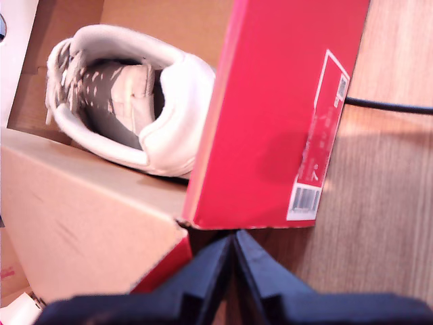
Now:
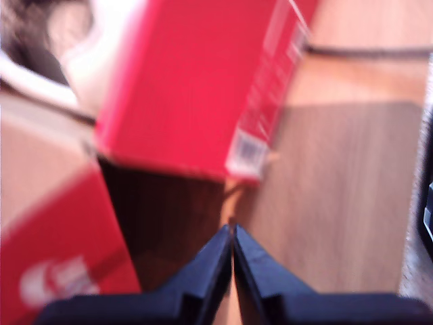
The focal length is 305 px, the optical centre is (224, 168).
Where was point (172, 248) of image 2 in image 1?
hidden
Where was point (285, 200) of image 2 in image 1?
[341, 252]
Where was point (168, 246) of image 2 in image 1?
hidden
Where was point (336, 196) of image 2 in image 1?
[397, 254]
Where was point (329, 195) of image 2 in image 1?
[390, 252]
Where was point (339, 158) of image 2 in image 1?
[401, 214]
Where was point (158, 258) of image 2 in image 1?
hidden
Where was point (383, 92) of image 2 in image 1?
out of view
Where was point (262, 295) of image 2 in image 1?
on the gripper
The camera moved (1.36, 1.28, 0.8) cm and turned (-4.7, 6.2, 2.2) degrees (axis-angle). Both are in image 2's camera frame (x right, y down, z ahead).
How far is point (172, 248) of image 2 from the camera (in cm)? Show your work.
In image 1: hidden, so can't triangulate
Depth ≈ 21.6 cm
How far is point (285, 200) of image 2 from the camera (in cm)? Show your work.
In image 1: (341, 252)
Lens distortion: small
Without the rotation = (341, 252) rotated by (4.7, -6.2, -2.2) degrees = (305, 220)
Shift in x = 305 - 285 = 20 px
Pixels from centre = 305 - 224 = 81 px
Depth = (focal length × move right - pixels from centre × move ahead) / shift = (305 × 1.36 - 81 × 0.8) / 20 = (414.8 - 64.8) / 20 = 350 / 20 = 17.5 cm
